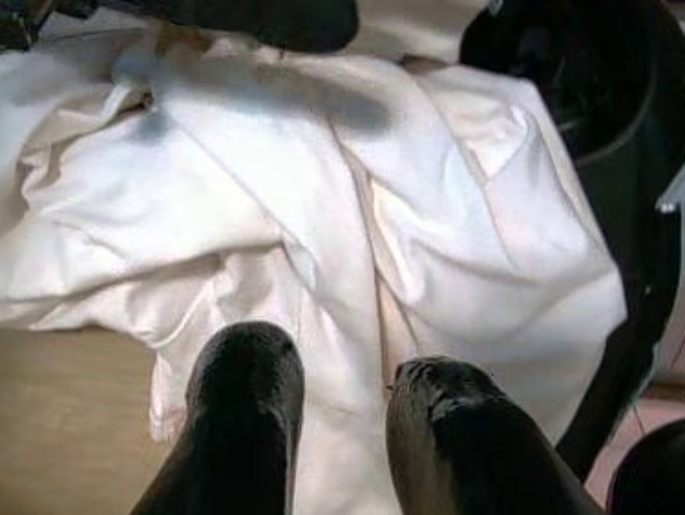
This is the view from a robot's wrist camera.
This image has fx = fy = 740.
Input: which one is more distant the surface at [94, 325] or the surface at [243, 240]
Output: the surface at [94, 325]
Input: Say the depth of the surface at [662, 185].
Output: around 0.313 metres
Input: How far into the scene is the surface at [647, 86], counting from the camera?
Output: around 0.314 metres
Input: What distance separates the surface at [130, 205] from the camera?
Output: around 0.258 metres
Input: Could you estimate how far the surface at [203, 154] is from the camera?
Output: around 0.261 metres
Input: Please give distance of the surface at [94, 325] from the surface at [243, 240].
Output: around 0.092 metres
Input: Compute the depth of the surface at [501, 147] in camera coordinates.
Output: around 0.277 metres
